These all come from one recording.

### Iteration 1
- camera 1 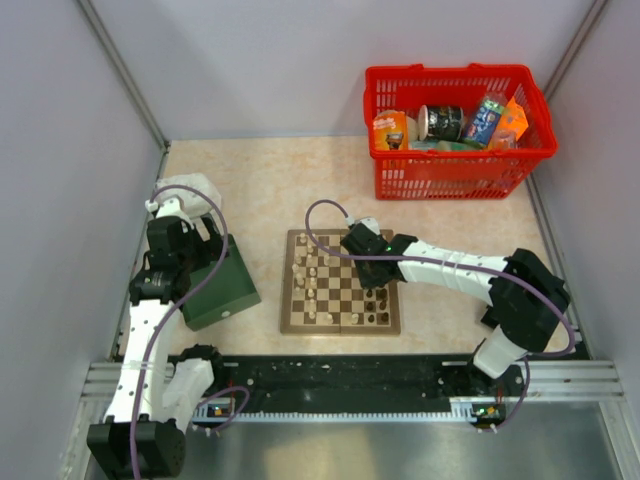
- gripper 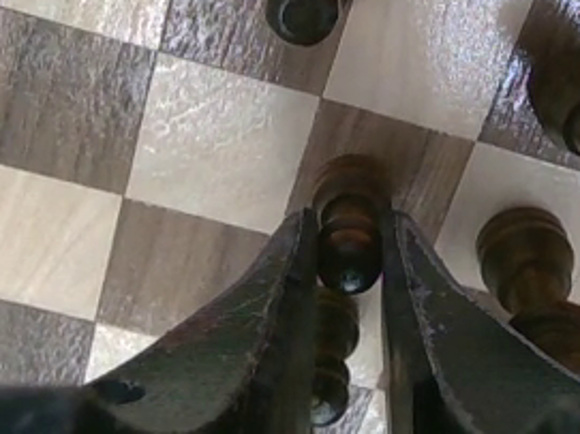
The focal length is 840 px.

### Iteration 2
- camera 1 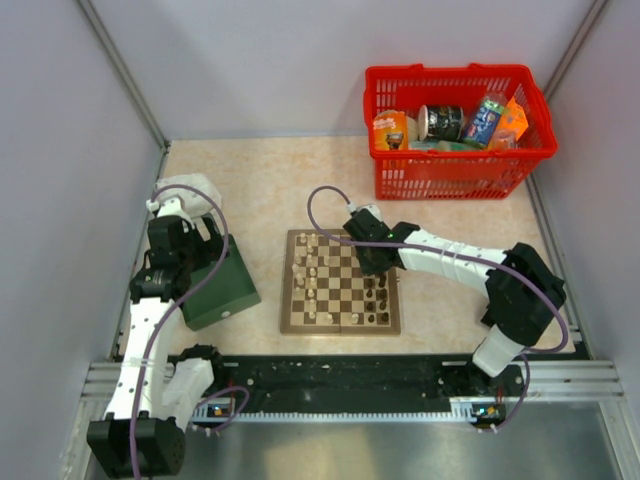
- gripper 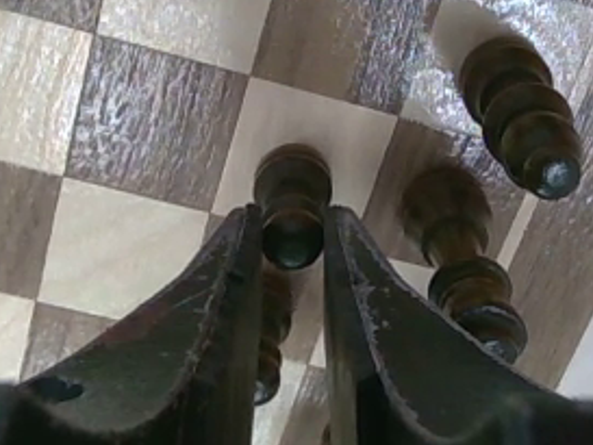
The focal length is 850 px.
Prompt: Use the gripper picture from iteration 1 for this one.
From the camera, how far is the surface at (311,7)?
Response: 5 inches

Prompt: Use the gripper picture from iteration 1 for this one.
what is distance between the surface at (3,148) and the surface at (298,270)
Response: 3 inches

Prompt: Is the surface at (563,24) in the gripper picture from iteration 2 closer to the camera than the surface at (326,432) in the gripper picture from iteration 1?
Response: yep

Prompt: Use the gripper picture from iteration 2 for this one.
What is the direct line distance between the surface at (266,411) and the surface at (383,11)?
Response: 4 inches

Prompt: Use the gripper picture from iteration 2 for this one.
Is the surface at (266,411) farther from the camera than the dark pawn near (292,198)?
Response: yep

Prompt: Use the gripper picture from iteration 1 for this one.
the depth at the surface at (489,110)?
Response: 6 inches

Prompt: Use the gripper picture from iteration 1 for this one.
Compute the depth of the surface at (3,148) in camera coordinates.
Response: 6 inches

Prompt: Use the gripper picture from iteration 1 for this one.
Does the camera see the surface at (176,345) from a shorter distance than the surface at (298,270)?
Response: yep

